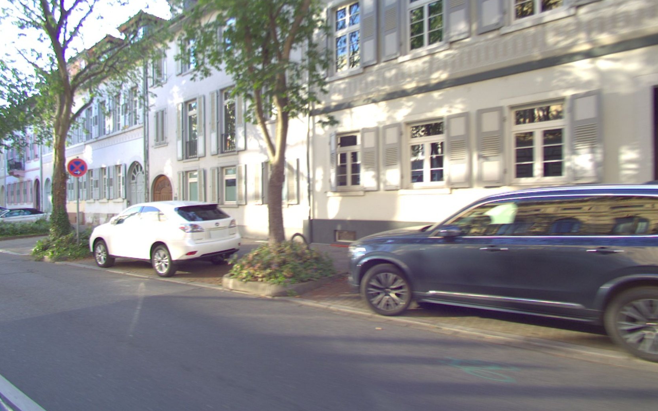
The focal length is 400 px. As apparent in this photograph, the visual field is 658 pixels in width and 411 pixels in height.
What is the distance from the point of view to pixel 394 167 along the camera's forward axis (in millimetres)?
10905

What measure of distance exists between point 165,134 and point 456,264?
17.3m

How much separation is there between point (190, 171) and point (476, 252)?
49.0 ft

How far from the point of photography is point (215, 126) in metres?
16.1

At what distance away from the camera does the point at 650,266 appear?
4.17 meters

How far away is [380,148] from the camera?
36.7 ft

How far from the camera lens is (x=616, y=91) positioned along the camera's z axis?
7.95m

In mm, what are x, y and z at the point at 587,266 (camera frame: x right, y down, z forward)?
(2736, 630, 4408)

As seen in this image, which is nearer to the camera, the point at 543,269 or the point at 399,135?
the point at 543,269

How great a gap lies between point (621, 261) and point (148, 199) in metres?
20.1

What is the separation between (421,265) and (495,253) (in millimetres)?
962

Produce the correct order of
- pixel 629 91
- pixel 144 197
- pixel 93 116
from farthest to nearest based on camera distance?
pixel 93 116, pixel 144 197, pixel 629 91

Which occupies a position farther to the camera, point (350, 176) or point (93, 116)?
point (93, 116)

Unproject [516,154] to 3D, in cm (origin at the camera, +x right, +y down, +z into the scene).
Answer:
(423, -112, 924)

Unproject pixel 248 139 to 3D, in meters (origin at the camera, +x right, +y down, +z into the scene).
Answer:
(-3.07, -2.44, 14.92)

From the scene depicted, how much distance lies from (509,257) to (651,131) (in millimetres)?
5101

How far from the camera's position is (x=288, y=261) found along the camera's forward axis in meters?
7.34

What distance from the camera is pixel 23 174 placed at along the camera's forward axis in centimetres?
3590

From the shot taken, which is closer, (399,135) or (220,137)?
(399,135)

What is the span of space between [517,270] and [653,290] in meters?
1.22

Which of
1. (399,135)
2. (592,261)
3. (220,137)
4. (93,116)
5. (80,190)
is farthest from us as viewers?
(80,190)

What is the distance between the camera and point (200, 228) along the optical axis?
869cm

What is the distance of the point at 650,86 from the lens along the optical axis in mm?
7620
